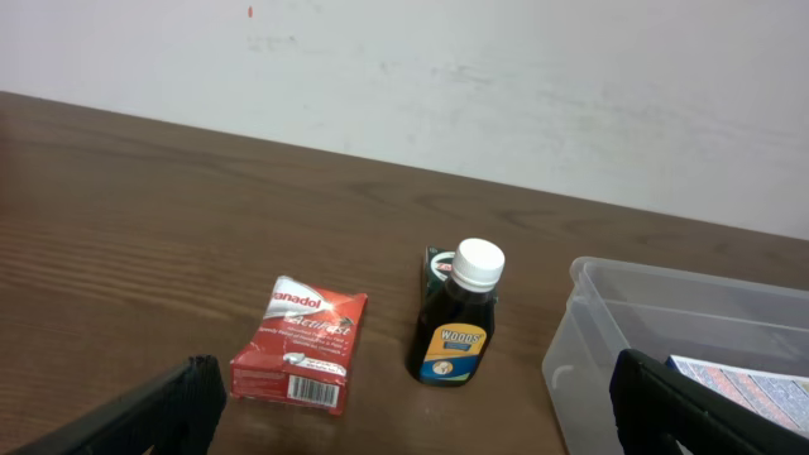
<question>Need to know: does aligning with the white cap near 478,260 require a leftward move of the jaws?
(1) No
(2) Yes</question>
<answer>1</answer>
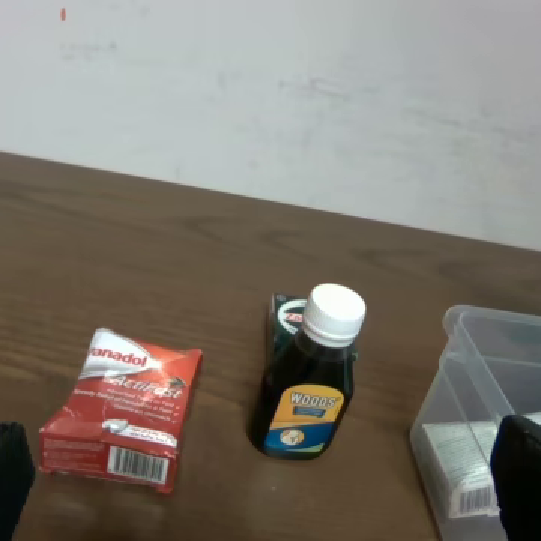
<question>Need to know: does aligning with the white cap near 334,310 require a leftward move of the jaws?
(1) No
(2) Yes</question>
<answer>1</answer>
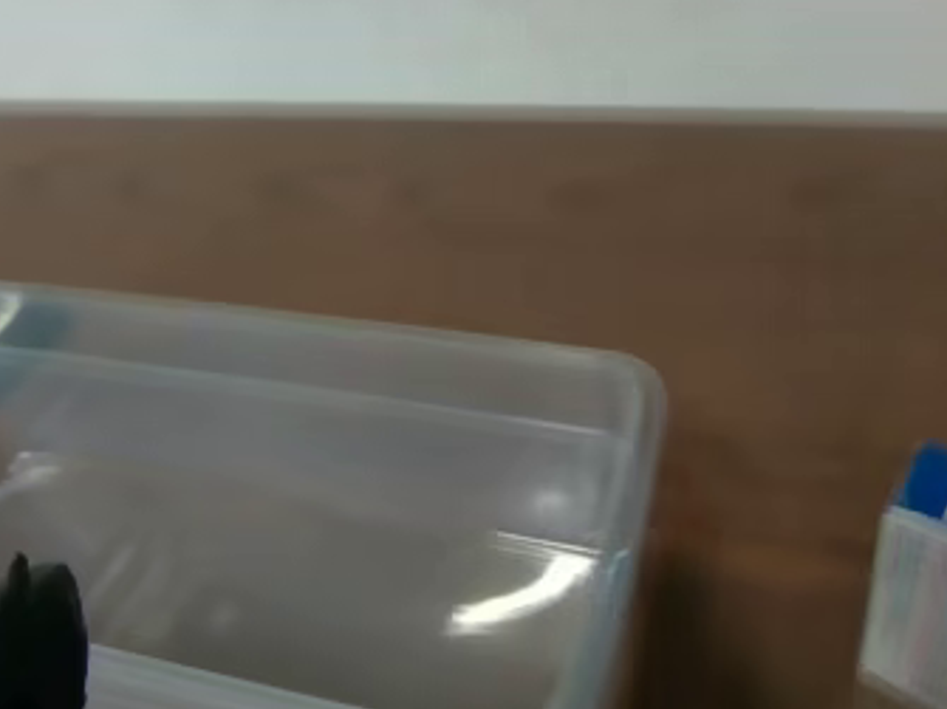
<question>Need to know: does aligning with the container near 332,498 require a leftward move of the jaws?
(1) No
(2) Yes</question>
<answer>2</answer>
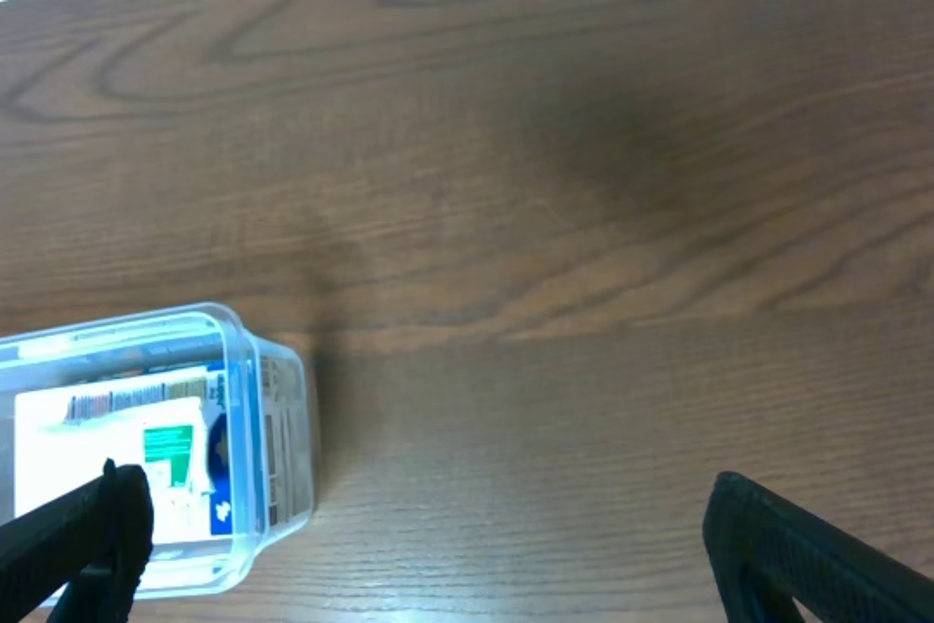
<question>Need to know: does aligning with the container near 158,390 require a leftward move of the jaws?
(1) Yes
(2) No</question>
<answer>1</answer>
